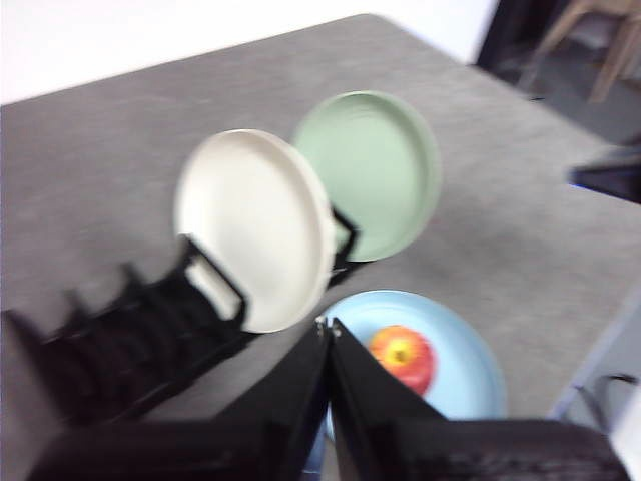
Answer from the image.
Pixel x=271, y=356 has a depth from the camera of forty-eight centimetres.
Between pixel x=233, y=23 and the blue plate at x=466, y=366, the lens is nearest to the blue plate at x=466, y=366.
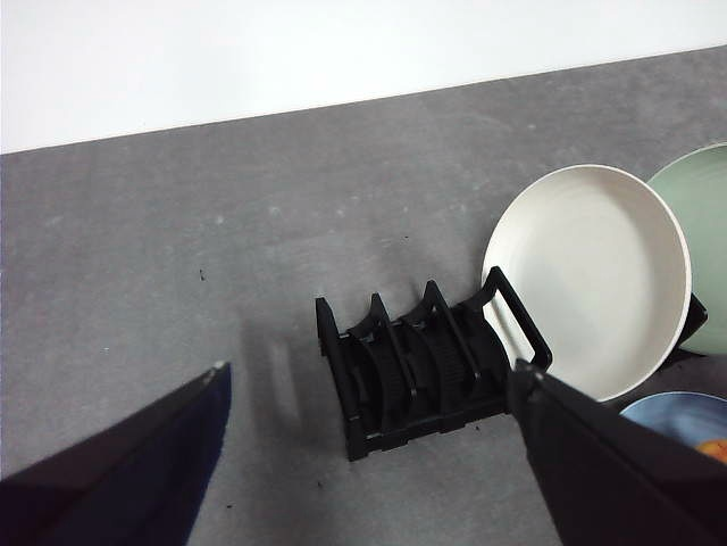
The rack at x=420, y=365 has a depth from the camera of forty-nine centimetres.
Between pixel x=281, y=330 and pixel x=517, y=192, the lens is nearest to pixel x=281, y=330.
